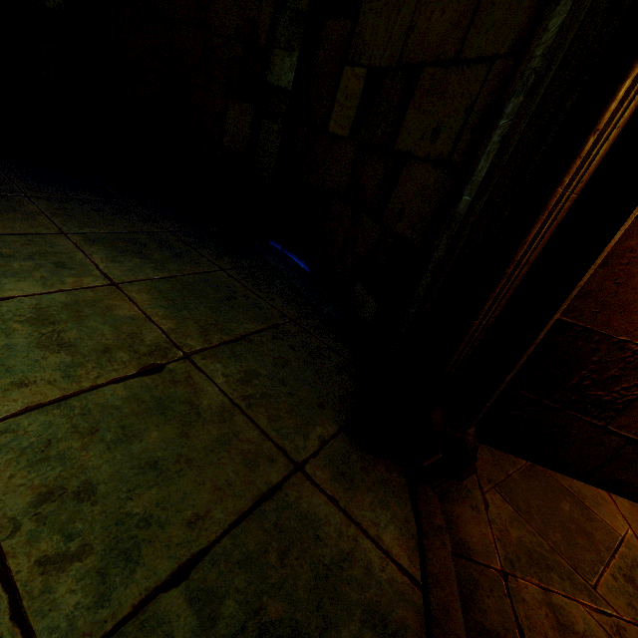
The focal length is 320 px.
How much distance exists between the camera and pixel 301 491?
5.50ft

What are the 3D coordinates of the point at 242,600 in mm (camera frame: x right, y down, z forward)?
(-295, 1091, 1235)

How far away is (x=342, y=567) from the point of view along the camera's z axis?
4.70ft

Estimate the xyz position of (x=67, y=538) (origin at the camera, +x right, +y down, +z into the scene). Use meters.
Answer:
(-0.98, 0.85, 1.24)

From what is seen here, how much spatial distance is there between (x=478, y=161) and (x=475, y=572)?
7.27 ft

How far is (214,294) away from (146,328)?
0.83 m

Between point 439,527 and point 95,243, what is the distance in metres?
3.83

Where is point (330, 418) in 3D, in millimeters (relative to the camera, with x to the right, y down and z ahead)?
(78, 678, 2182)

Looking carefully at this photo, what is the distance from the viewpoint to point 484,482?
2.18 meters

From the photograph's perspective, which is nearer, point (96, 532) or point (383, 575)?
point (96, 532)

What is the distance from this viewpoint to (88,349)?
207 cm

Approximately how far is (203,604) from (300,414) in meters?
1.08

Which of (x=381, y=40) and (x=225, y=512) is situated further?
(x=381, y=40)

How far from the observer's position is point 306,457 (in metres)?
1.87

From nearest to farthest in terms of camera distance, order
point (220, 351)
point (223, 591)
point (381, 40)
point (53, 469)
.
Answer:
1. point (223, 591)
2. point (53, 469)
3. point (220, 351)
4. point (381, 40)

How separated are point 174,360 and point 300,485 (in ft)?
3.93

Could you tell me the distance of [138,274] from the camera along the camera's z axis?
3016 mm

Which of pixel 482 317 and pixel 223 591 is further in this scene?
pixel 482 317

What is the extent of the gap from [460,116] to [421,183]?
0.49 m

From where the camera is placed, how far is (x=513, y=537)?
1892 mm

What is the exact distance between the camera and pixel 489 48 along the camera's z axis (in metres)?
2.05

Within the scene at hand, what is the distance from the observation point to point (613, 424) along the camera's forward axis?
2.22 metres

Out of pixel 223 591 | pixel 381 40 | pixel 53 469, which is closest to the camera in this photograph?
pixel 223 591
